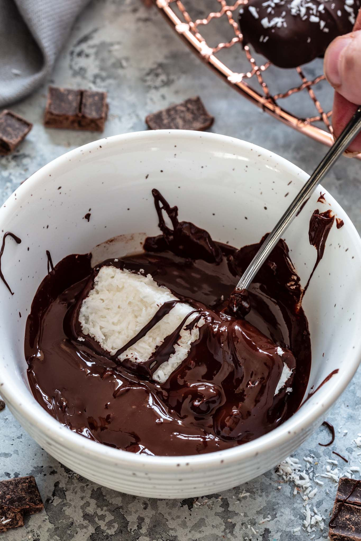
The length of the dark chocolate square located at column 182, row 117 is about 3.3 centimeters.
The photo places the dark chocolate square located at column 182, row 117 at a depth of 44.4 centimeters.
